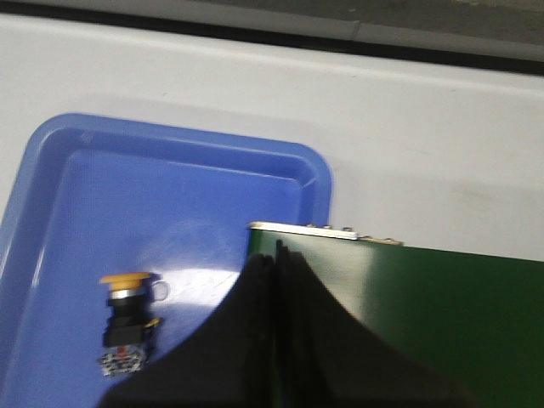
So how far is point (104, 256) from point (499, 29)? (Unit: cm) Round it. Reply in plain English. Estimated: 38 centimetres.
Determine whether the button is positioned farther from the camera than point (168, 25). No
